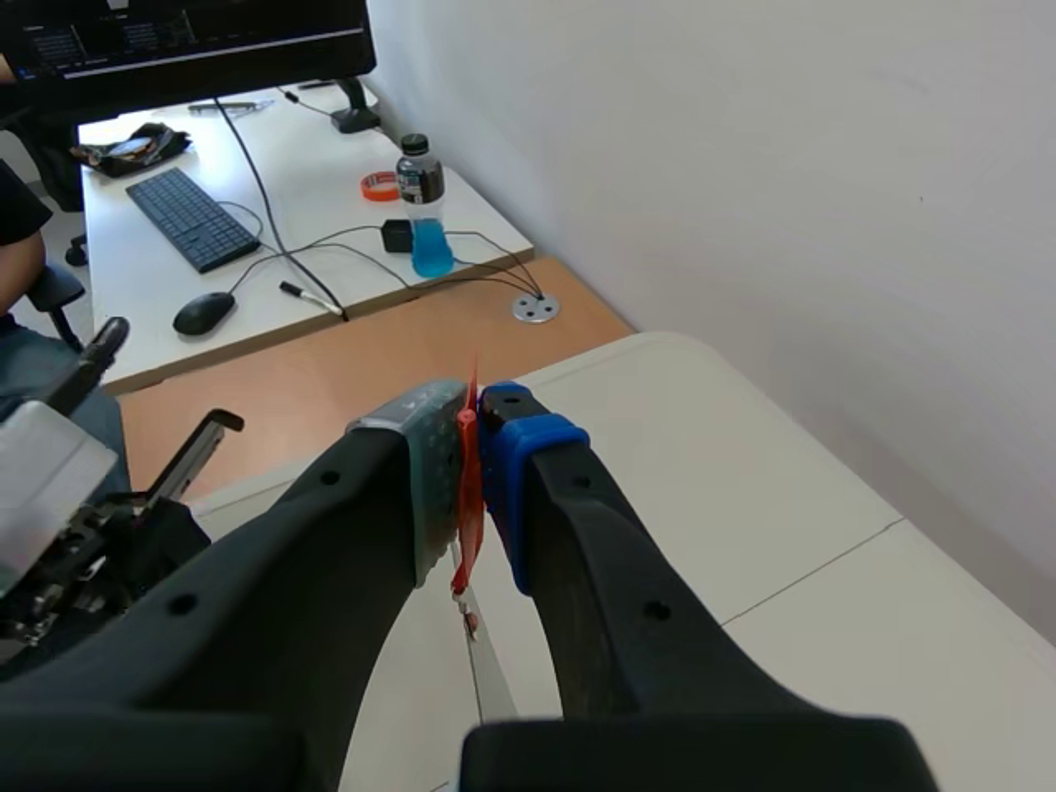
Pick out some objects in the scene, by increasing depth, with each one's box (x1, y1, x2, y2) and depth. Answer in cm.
plastic bottle: [396, 134, 454, 277]; 93.2 cm
black computer mouse: [173, 292, 236, 337]; 96.3 cm
black computer monitor: [0, 0, 376, 122]; 107.3 cm
black power adapter: [381, 219, 412, 254]; 107.8 cm
black keyboard: [127, 168, 261, 274]; 115.0 cm
black office chair: [26, 264, 86, 353]; 118.1 cm
black pouch: [71, 124, 191, 178]; 137.9 cm

